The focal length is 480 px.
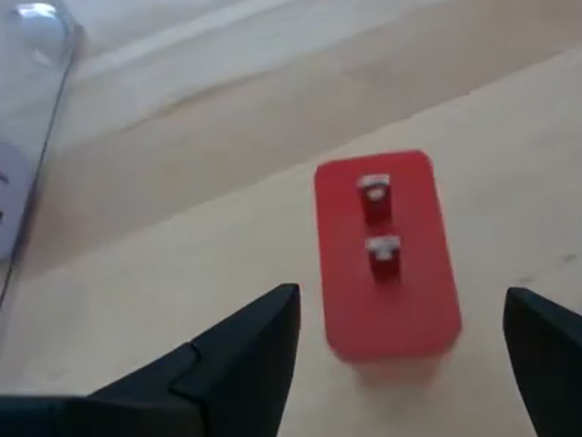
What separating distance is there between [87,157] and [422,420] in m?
0.16

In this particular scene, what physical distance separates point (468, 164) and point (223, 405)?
13.1 cm

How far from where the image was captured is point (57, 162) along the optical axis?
203 millimetres

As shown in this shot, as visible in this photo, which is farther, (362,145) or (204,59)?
(204,59)

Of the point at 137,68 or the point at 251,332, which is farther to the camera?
the point at 137,68

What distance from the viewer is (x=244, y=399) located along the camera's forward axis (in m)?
0.07

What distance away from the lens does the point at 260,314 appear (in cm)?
8.9

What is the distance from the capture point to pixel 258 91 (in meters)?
0.20

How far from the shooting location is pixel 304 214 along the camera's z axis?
0.17 metres

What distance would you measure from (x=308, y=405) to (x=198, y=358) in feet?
0.27

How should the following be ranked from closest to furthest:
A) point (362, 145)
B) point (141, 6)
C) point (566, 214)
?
point (566, 214)
point (362, 145)
point (141, 6)

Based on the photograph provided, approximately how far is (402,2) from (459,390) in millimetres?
163

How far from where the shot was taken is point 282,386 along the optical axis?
0.09 meters

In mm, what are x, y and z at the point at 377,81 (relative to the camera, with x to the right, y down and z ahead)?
(35, -55, 189)

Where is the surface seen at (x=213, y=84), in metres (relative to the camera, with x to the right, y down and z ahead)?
(-0.032, -0.056, 0.205)

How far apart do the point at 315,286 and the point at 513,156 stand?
0.09 m

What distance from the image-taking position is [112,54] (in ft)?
0.74

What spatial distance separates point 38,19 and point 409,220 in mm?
225

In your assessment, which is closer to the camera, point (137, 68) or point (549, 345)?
point (549, 345)

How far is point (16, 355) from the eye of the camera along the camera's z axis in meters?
0.17

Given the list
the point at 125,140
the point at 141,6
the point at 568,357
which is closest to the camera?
the point at 568,357

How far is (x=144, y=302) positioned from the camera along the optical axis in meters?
0.17

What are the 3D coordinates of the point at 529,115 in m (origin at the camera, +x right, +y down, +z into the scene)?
(0.090, -0.039, 0.168)
